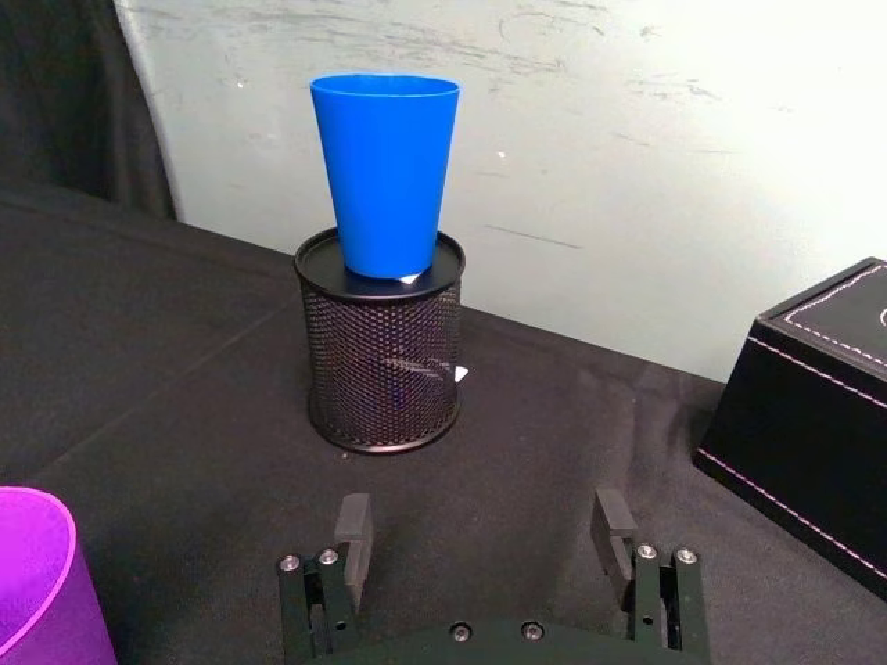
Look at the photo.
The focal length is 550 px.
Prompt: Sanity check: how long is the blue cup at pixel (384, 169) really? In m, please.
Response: Best guess, 0.096 meters.

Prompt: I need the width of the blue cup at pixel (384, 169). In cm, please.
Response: 5.1 centimeters wide.

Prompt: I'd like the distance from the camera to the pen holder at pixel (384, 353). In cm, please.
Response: The camera is 25.3 centimeters from the pen holder at pixel (384, 353).

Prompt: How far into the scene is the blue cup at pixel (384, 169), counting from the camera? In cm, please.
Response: It's 21.9 centimeters away.

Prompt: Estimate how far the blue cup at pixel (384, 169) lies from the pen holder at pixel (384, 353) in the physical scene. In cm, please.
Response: I'd say 8.3 centimeters.

